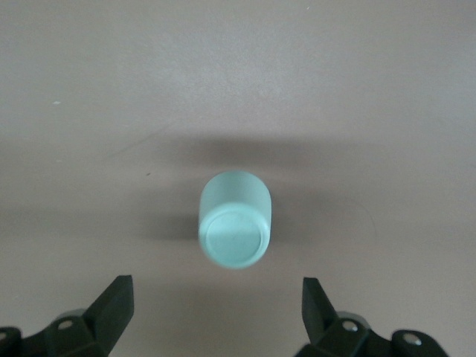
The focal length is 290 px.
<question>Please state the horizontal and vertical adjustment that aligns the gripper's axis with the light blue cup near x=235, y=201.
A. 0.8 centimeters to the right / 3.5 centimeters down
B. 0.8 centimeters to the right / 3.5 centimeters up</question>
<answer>B.</answer>
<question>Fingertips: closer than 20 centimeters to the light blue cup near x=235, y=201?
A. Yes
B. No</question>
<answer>A.</answer>
